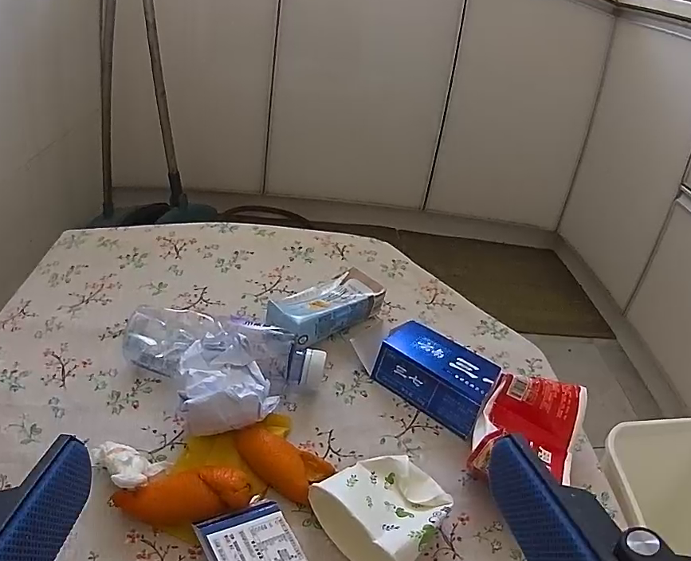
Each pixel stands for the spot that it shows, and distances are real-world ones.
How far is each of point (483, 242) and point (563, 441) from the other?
0.991m

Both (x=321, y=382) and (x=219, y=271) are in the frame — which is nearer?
(x=321, y=382)

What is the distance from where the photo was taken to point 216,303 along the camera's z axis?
494 millimetres

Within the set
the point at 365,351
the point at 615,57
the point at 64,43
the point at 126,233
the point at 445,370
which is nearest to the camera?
the point at 445,370

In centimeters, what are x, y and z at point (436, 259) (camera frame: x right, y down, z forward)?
(22.5, -5.3, 120.2)

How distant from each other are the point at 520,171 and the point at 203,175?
78.9cm

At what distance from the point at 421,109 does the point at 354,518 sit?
98.0 cm

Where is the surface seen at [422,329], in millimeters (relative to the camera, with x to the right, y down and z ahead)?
(73, 46, 465)

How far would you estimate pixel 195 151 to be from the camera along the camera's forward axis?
1.088 m

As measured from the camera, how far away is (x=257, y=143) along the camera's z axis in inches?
43.20

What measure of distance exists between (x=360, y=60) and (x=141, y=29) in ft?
1.595

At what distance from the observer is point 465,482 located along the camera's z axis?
0.367 m

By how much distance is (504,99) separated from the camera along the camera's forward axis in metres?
1.080

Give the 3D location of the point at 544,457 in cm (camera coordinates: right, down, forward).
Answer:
(16.7, 14.1, 36.3)

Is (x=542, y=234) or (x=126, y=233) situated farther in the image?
(x=542, y=234)

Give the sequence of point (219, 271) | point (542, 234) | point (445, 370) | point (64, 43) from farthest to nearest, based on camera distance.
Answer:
point (542, 234)
point (64, 43)
point (219, 271)
point (445, 370)

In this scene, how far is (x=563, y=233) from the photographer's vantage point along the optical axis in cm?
126.6

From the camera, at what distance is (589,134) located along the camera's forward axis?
1.135 metres

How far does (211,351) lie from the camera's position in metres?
0.363

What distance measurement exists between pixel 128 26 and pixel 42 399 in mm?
882

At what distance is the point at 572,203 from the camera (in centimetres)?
121.9

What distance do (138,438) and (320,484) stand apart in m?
0.154

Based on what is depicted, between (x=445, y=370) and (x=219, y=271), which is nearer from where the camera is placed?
(x=445, y=370)
